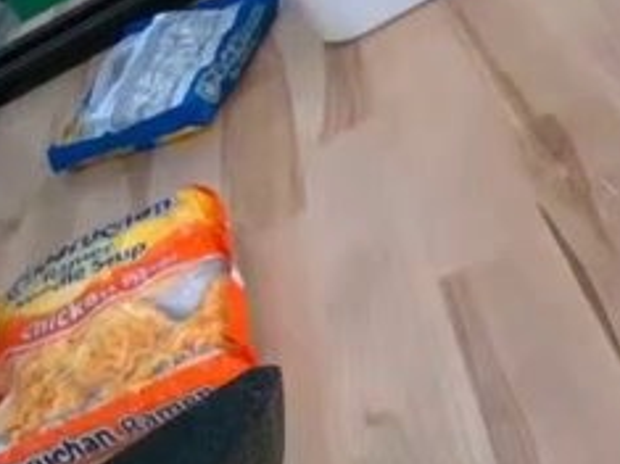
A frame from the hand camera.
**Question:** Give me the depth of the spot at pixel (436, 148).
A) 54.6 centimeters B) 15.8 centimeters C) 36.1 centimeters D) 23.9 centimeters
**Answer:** C) 36.1 centimeters

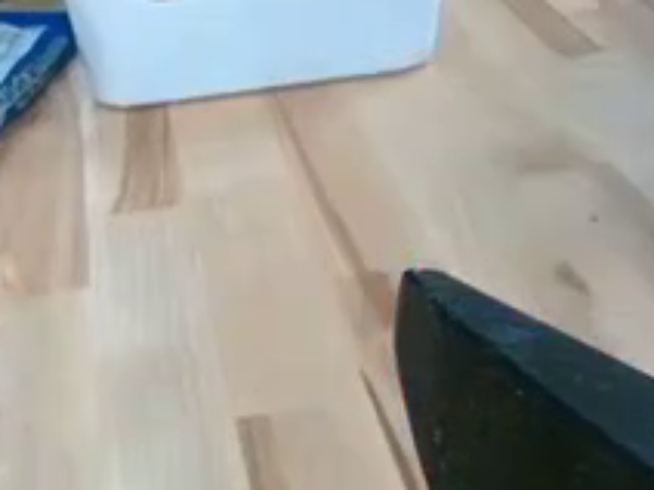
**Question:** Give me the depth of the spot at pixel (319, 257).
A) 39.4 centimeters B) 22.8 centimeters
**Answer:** A) 39.4 centimeters

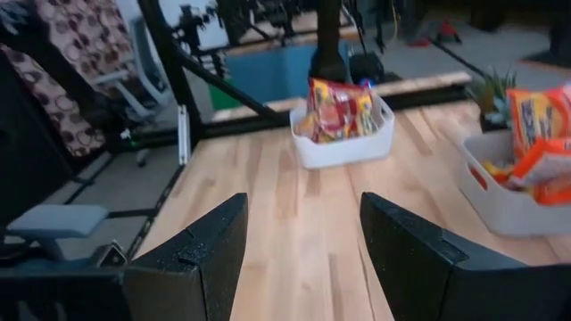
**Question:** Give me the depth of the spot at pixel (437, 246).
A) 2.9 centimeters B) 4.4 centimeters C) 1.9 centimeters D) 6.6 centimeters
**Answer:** D) 6.6 centimeters

